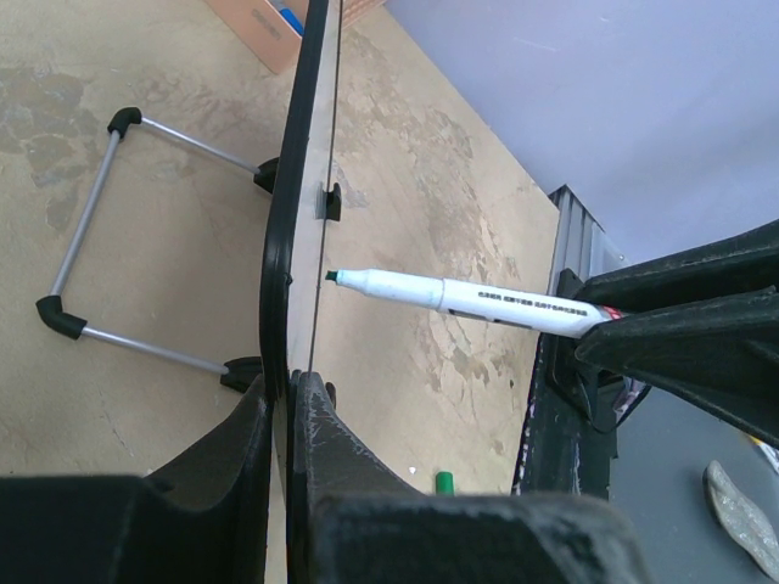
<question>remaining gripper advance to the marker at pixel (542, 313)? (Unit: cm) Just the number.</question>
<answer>1.2</answer>
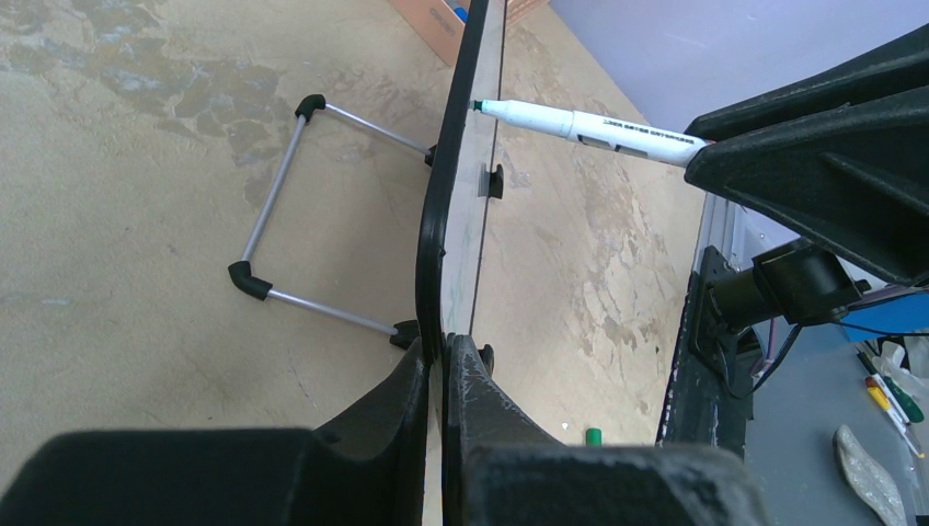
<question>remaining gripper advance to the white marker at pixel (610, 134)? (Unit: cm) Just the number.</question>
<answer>5.1</answer>
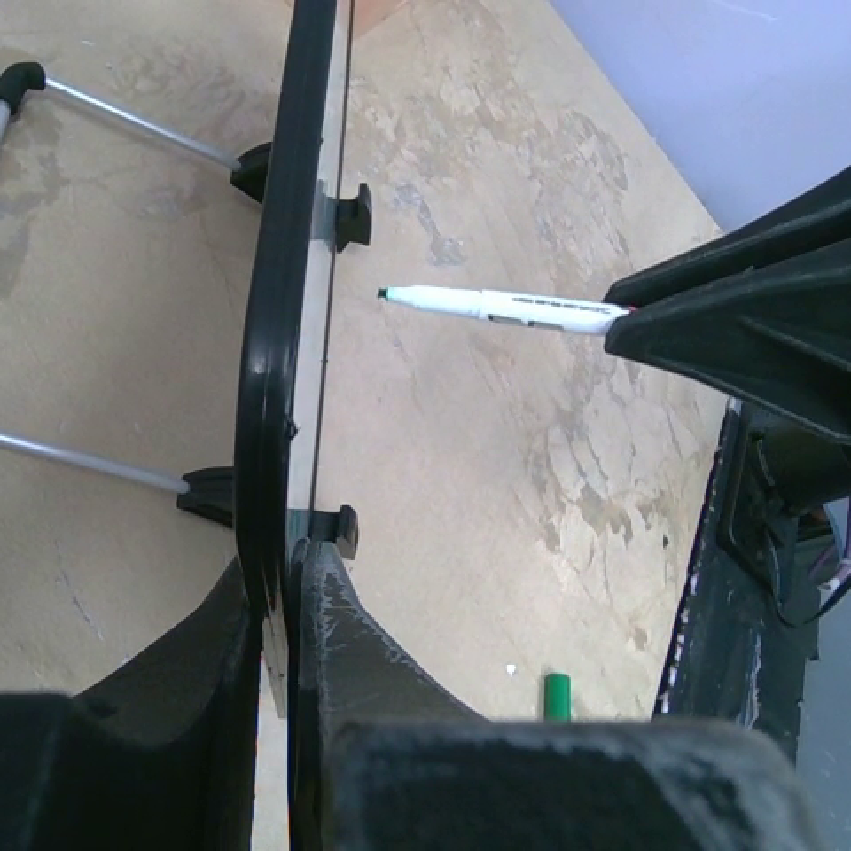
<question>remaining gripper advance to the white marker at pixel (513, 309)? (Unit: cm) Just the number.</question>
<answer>10.6</answer>
